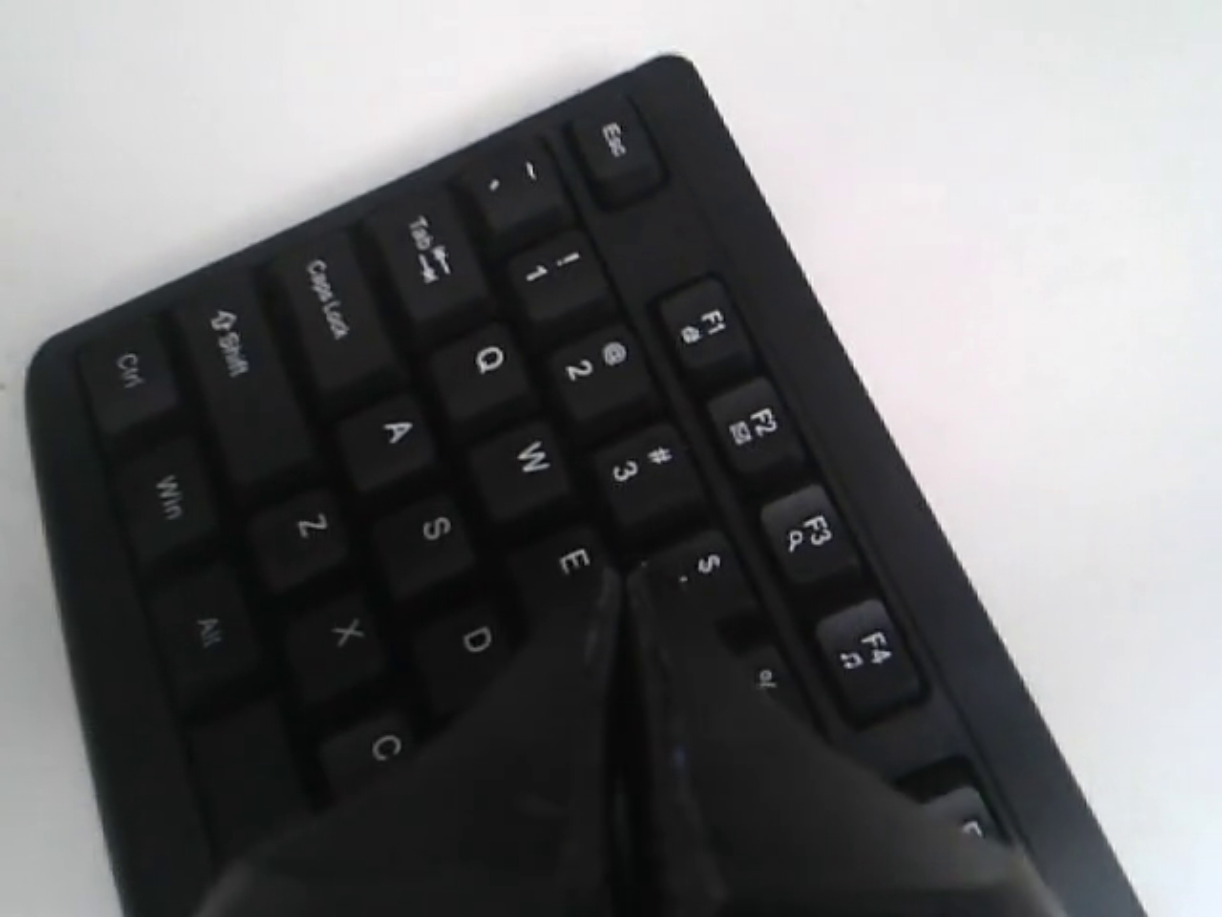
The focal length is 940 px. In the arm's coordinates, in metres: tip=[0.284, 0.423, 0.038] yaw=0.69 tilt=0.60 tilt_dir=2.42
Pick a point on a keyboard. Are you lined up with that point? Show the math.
Keyboard: at (337, 459)
Going straight down, the gripper lands at: (636, 678)
Offset right in the image: about -0.052 m
Offset up in the image: about 0.035 m
Image right, in the arm's axes = (cos(yaw), sin(yaw)) = (cos(0.69), sin(0.69)) = (0.771, 0.637)
Image up, in the arm's axes = (-sin(yaw), cos(yaw)) = (-0.637, 0.771)
Move = offset right * image right + offset up * image up = -0.052 * (0.771, 0.637) + 0.035 * (-0.637, 0.771) = (-0.062, -0.006) m
New position = tip + move = (0.284, 0.423) + (-0.062, -0.006) = (0.222, 0.417) m
Distance to move = sqrt((-0.062)^2 + (-0.006)^2) = 0.062 m
Lined up (within 0.02 m)? 0.062 >= 0.02, so no
